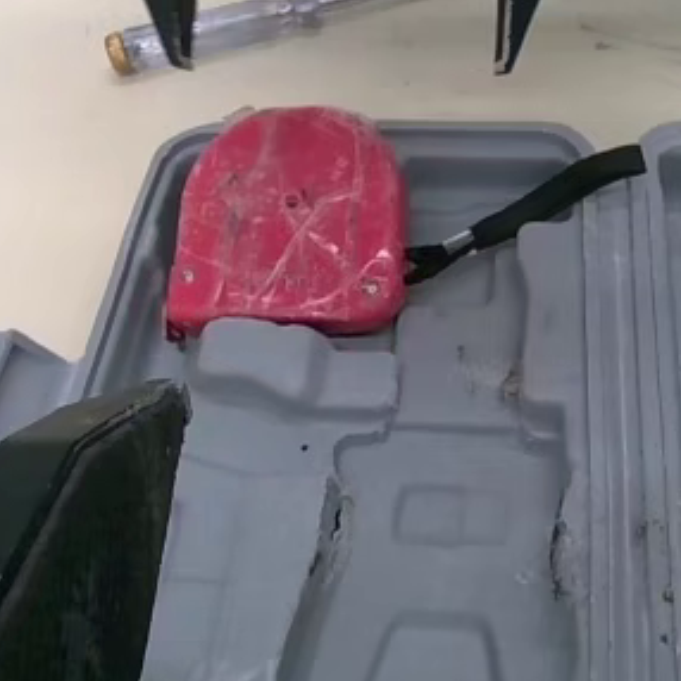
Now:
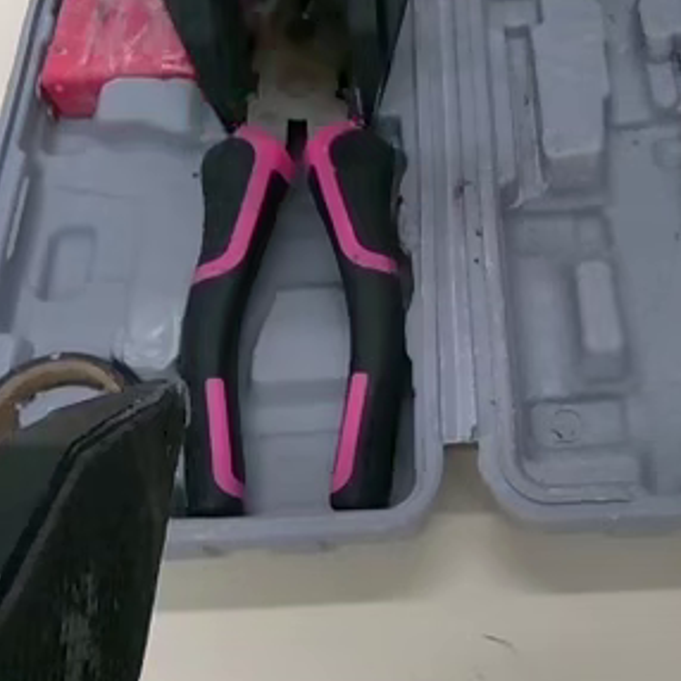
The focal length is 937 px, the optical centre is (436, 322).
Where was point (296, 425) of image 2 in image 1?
out of view
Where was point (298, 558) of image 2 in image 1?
out of view
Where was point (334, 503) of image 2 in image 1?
out of view
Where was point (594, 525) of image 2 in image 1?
out of view
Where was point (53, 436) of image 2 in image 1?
on the gripper
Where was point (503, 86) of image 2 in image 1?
out of view
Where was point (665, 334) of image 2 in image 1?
out of view
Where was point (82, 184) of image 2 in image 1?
hidden
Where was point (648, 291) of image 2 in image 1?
out of view
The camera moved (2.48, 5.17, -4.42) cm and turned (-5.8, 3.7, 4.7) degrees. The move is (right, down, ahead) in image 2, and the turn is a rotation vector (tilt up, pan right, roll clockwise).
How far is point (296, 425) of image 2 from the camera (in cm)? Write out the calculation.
Same point in image 1: out of view, so can't triangulate
Estimated depth ≈ 22.4 cm
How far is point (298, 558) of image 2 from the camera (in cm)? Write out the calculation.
Same point in image 1: out of view, so can't triangulate
Estimated depth ≈ 21.5 cm
